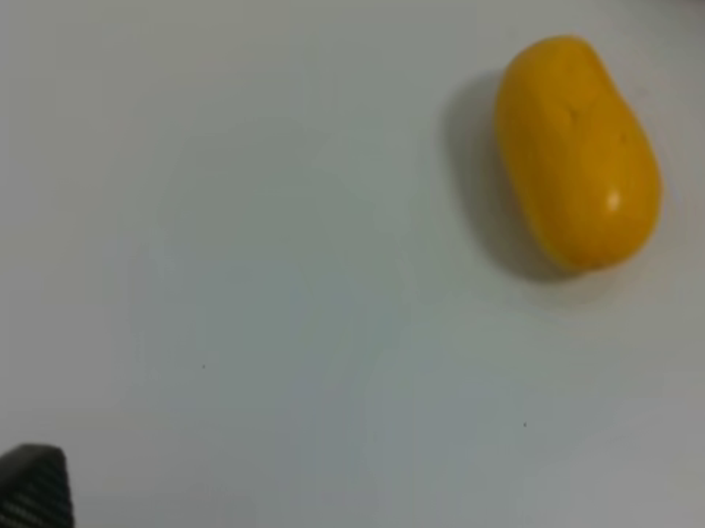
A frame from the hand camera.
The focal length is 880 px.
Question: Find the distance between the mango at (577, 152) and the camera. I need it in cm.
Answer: 35.7 centimeters

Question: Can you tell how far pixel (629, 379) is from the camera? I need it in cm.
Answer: 36.7 centimeters

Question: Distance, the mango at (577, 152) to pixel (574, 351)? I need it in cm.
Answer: 8.4 centimeters

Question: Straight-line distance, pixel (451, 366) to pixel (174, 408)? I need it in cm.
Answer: 11.4 centimeters

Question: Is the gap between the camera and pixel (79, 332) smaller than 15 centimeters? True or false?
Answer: False

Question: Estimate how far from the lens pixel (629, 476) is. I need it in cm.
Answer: 34.5 centimeters

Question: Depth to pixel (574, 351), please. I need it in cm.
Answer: 37.3 centimeters

